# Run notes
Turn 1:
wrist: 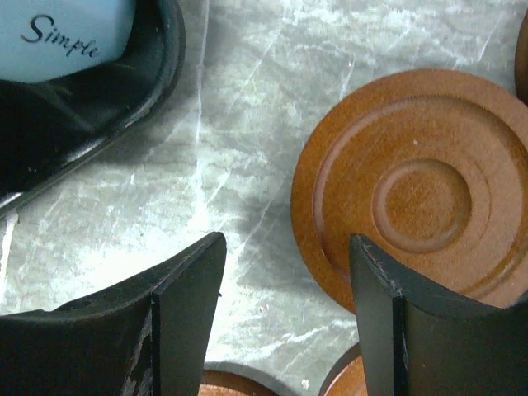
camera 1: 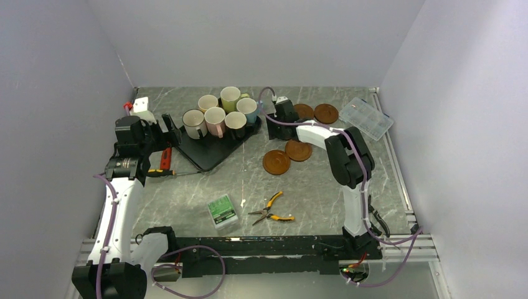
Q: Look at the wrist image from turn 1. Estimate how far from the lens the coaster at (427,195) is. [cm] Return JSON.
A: {"estimate_cm": 14.1}
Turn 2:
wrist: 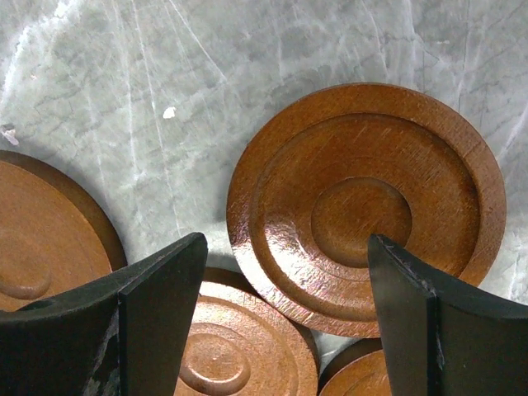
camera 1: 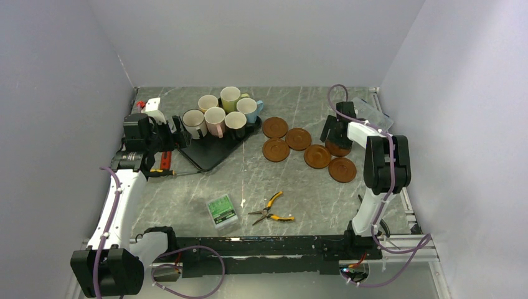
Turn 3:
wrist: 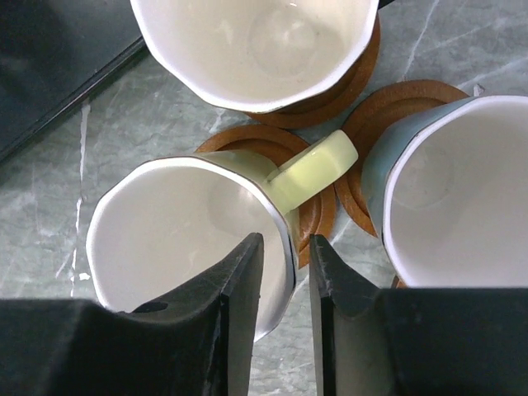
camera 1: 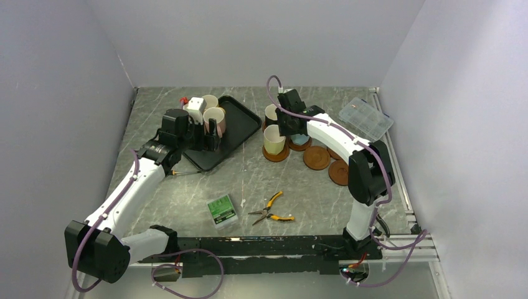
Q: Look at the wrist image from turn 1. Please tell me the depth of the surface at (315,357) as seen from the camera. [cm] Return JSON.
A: {"estimate_cm": 16.9}
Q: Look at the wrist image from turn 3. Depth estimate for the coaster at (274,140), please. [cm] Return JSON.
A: {"estimate_cm": 23.6}
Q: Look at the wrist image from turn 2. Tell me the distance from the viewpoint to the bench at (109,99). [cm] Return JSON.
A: {"estimate_cm": 15.5}
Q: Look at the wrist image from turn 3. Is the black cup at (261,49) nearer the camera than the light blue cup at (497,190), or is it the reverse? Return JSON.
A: {"estimate": "light blue cup"}
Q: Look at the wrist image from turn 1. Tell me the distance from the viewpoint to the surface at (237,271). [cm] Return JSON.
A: {"estimate_cm": 17.1}
